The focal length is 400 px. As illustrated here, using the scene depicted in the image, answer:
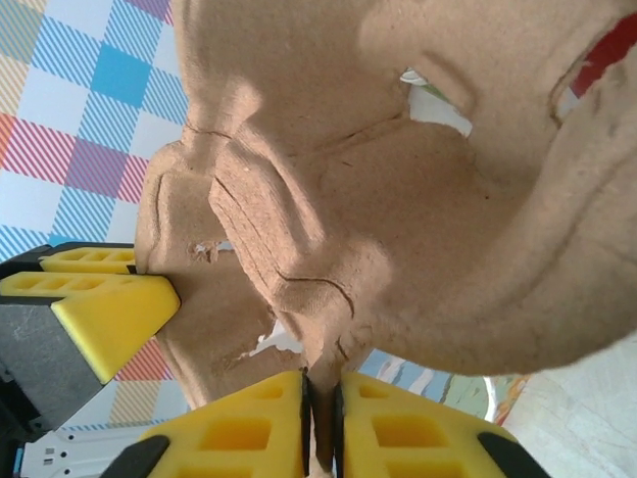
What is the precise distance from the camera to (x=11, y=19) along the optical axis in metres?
0.618

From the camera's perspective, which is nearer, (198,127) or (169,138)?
(198,127)

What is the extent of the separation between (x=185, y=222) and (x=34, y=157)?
684 millimetres

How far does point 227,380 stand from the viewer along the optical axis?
15.9 cm

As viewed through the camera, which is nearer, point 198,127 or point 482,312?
point 482,312

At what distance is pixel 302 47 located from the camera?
0.090 m

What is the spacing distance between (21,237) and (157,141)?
286mm

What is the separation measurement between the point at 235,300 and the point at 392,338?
102mm

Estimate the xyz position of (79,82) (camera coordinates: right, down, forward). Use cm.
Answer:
(-41.3, -27.0, 68.3)

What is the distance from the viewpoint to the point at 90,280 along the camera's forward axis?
153 millimetres

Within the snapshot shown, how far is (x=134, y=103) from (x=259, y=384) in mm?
792

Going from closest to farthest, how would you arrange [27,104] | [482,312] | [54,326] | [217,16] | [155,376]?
[482,312], [217,16], [54,326], [27,104], [155,376]

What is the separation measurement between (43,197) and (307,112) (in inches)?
29.22

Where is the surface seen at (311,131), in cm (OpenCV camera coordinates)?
(-0.1, -2.3, 8.7)

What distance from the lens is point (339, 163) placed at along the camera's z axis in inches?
3.28

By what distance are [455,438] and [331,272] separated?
36mm

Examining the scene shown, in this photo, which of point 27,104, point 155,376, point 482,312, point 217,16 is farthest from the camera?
point 155,376

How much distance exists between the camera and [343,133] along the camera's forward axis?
0.087 meters

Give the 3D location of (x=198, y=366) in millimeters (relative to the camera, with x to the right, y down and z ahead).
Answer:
(-47, 50, 157)

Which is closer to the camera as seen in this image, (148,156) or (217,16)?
(217,16)

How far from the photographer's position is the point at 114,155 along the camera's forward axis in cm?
73.2

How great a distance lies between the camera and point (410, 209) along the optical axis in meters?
0.081

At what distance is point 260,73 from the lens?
0.299 feet
